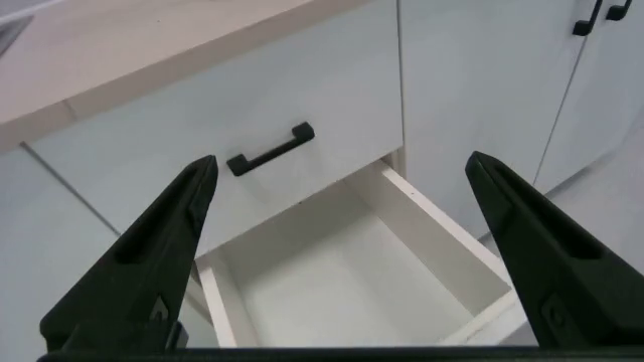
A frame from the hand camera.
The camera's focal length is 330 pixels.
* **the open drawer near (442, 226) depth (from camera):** 44.0 cm.
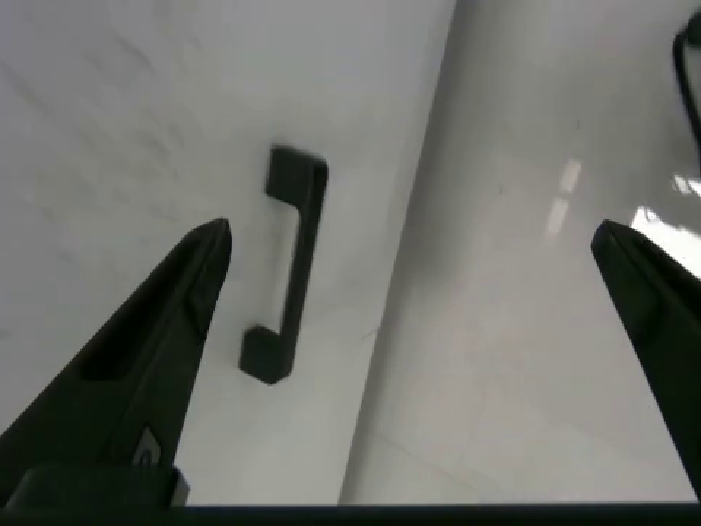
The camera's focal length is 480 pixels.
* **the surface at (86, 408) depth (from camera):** 7.5 cm.
